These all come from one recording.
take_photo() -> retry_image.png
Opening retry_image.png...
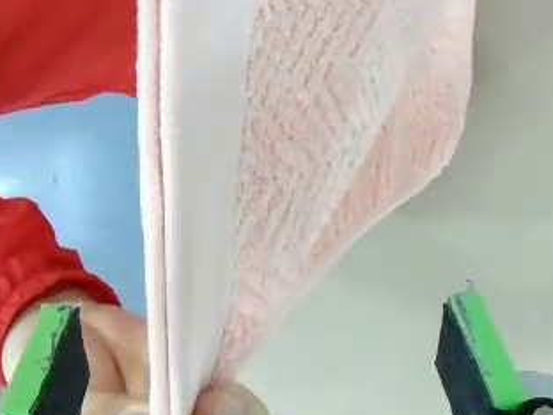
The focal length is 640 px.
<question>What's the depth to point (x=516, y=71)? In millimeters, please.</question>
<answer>502 mm</answer>
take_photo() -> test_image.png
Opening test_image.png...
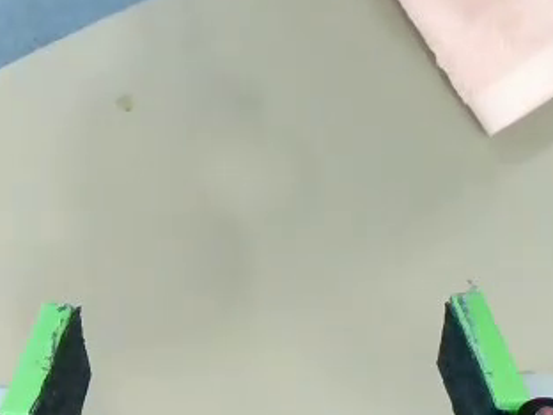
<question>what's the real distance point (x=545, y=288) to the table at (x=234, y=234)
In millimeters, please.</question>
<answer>323 mm</answer>
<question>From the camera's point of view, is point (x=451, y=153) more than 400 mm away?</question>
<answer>yes</answer>
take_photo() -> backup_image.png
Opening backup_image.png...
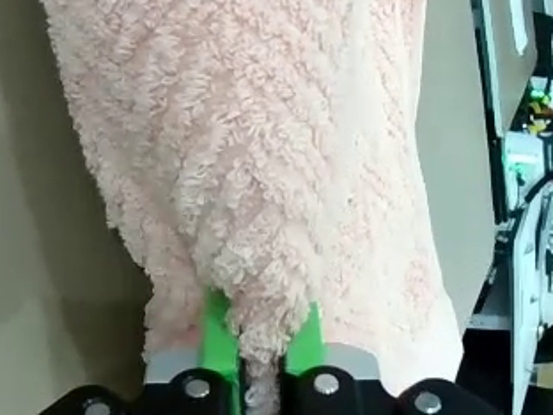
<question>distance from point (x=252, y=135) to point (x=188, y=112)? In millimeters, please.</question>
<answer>14 mm</answer>
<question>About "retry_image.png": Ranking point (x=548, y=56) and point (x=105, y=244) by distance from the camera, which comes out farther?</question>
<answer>point (x=105, y=244)</answer>
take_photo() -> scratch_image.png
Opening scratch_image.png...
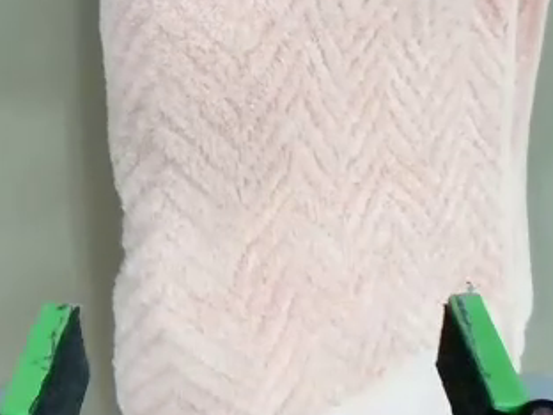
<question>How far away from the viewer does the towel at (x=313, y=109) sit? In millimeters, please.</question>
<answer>219 mm</answer>
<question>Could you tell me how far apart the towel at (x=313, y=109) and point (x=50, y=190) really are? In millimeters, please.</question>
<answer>102 mm</answer>
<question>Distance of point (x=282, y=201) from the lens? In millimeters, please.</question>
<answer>223 mm</answer>
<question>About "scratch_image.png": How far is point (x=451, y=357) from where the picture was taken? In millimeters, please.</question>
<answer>134 mm</answer>
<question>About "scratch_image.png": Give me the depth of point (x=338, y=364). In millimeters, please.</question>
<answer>248 mm</answer>
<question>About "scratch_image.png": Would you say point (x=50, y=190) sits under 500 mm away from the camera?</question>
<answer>yes</answer>
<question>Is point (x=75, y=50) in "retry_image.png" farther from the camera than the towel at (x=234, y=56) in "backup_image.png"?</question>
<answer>yes</answer>
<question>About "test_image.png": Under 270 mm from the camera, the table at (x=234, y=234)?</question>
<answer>no</answer>
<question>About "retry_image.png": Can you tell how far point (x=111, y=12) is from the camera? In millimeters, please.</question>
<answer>560 mm</answer>
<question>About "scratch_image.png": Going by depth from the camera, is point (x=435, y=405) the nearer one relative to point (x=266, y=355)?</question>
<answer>no</answer>
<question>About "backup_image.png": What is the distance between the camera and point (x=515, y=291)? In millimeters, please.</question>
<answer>1637 mm</answer>
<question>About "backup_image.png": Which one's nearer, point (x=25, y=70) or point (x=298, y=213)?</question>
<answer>point (x=298, y=213)</answer>
